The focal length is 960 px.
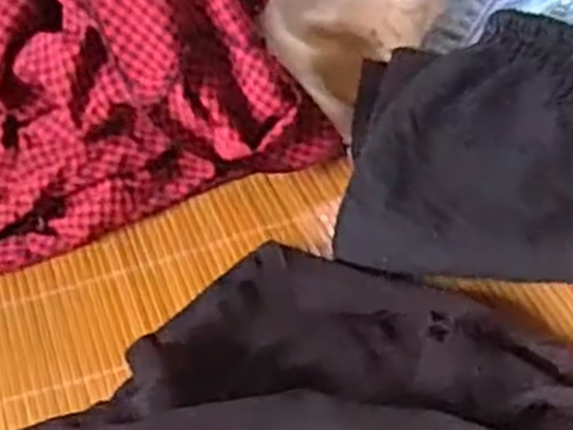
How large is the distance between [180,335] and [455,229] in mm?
152

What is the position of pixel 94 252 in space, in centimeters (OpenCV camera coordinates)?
(-11.0, 2.1, 55.5)

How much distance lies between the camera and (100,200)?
0.560 m

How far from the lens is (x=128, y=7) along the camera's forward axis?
19.57 inches

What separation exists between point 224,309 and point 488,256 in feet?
0.461

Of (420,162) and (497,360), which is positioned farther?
(420,162)

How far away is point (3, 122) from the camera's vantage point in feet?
1.832

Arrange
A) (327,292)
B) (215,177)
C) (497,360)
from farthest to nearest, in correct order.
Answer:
(215,177) > (327,292) > (497,360)

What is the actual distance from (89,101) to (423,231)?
19.3 cm

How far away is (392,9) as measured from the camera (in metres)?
0.576

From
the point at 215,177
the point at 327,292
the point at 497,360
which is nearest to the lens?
the point at 497,360

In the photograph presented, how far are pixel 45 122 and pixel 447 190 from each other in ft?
0.750

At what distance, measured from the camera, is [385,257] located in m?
0.498

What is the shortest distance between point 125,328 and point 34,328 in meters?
0.051

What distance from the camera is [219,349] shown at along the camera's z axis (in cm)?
49.0

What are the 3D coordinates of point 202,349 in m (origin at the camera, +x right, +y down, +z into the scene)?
(-0.042, 0.068, 0.489)

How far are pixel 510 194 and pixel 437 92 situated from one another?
0.264 feet

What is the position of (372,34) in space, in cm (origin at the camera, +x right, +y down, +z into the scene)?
(5.2, -10.9, 57.2)

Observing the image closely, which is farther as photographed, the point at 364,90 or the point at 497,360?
the point at 364,90

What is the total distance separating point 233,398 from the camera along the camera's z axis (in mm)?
464

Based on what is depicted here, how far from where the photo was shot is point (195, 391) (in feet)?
1.540

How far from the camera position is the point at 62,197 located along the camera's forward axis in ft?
1.840
